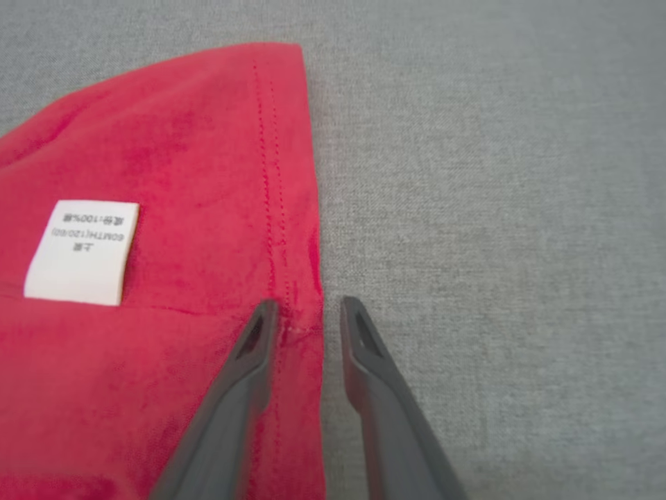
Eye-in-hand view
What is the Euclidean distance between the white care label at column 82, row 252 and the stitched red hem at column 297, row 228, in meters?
0.06 meters

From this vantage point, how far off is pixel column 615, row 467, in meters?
0.10 meters

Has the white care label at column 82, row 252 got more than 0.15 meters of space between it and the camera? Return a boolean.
False

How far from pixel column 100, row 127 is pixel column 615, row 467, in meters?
0.19 meters

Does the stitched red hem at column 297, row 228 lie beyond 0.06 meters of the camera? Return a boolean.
True

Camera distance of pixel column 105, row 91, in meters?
0.12 meters

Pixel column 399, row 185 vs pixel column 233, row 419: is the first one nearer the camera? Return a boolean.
False

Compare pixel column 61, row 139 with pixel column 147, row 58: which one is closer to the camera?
Pixel column 61, row 139

